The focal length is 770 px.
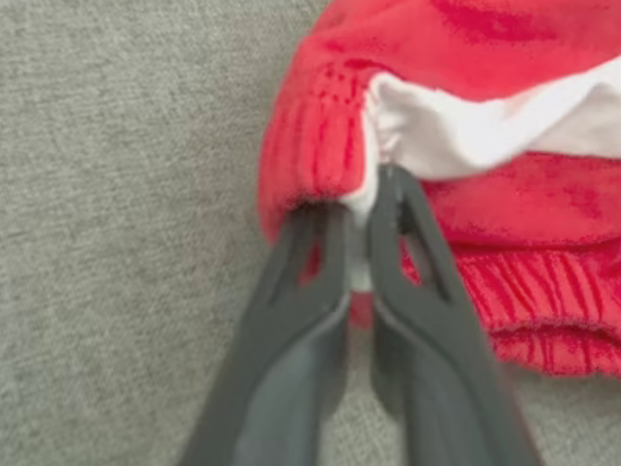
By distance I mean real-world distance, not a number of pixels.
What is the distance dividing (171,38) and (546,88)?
0.077m

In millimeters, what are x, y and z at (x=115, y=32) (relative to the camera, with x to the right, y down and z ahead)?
(-40, -41, 154)

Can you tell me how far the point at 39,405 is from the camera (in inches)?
4.81

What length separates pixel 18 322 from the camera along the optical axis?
0.411 feet

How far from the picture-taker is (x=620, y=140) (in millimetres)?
153

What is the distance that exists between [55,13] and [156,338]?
6.9 centimetres

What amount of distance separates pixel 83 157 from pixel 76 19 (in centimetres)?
3.2

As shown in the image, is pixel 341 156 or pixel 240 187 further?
pixel 240 187

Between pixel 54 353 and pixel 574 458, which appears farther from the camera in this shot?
pixel 574 458

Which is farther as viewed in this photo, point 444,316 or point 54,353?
point 54,353

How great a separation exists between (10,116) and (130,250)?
0.108 feet

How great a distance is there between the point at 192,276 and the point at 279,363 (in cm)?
6.6

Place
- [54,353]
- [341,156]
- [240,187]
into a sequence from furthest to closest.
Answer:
1. [240,187]
2. [54,353]
3. [341,156]

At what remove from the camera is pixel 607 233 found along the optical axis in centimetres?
15.2

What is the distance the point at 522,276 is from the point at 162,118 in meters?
0.076

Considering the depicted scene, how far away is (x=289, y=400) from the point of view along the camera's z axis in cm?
7.3

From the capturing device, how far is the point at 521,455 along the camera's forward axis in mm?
67

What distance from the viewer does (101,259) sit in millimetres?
134

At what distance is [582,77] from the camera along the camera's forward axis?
0.489ft

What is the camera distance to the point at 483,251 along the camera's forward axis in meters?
0.146

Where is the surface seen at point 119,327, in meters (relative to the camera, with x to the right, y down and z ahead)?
(-0.032, 0.015, 0.131)

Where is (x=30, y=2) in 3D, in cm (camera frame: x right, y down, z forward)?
(-5.6, -4.6, 14.9)

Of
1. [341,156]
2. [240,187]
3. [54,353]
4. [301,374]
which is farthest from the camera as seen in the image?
[240,187]
